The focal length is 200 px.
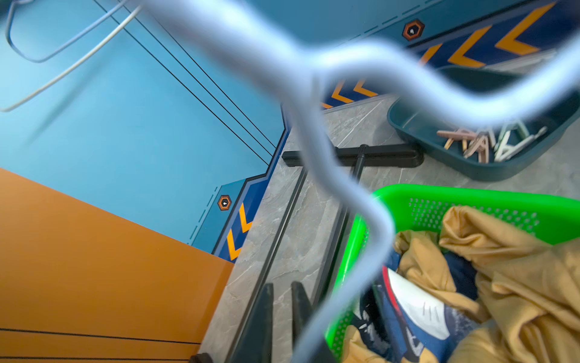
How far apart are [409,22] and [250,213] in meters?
0.64

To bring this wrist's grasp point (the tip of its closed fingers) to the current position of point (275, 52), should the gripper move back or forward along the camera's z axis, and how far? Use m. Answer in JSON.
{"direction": "back", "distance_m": 0.043}

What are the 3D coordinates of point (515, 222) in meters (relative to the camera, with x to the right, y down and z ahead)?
(0.287, 0.051, 0.251)

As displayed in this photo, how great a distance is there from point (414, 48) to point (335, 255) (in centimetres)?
52.5

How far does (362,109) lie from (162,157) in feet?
1.84

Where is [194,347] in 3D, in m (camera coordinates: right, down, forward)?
(-0.235, 0.416, 0.533)

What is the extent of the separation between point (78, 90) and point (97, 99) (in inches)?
1.13

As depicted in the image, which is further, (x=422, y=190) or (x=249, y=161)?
(x=249, y=161)

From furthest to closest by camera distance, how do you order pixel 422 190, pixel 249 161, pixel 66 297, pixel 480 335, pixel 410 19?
pixel 249 161
pixel 410 19
pixel 66 297
pixel 422 190
pixel 480 335

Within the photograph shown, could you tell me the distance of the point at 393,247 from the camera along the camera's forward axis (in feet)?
1.04

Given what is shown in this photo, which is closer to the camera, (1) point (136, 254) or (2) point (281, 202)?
(1) point (136, 254)

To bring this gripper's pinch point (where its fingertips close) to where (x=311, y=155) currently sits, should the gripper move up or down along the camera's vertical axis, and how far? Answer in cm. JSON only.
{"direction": "up", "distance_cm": 5.8}

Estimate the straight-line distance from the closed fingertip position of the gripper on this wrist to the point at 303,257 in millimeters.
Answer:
407

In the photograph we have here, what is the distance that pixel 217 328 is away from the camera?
1.713ft

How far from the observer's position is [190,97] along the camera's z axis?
53.5 centimetres

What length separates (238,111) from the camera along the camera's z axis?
64.5 cm

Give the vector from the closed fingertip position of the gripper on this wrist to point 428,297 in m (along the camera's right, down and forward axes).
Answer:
(0.162, 0.075, 0.133)

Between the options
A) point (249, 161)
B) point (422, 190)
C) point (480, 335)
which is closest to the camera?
point (480, 335)

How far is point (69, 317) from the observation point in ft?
1.21

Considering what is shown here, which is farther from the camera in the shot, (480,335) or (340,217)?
(340,217)

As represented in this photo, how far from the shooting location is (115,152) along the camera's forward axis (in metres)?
0.42

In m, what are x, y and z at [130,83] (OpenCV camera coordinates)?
(-0.334, -0.193, 0.442)

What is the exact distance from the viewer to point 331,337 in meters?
0.07

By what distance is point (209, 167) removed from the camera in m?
0.57

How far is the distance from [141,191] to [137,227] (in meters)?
0.07

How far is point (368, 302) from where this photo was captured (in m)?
0.27

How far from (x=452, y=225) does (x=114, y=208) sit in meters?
0.60
